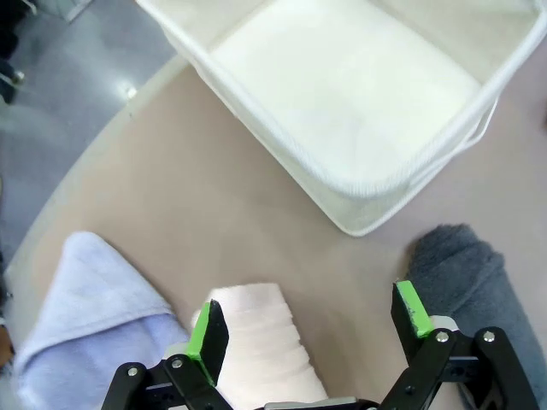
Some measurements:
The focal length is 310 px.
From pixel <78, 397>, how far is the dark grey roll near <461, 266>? roughly 28.0 centimetres
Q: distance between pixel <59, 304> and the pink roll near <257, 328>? roughly 16.7 centimetres
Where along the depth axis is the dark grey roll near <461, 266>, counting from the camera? roughly 18.1 centimetres
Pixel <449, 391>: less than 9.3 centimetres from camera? no
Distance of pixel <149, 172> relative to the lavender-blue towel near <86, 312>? roughly 17.6 centimetres
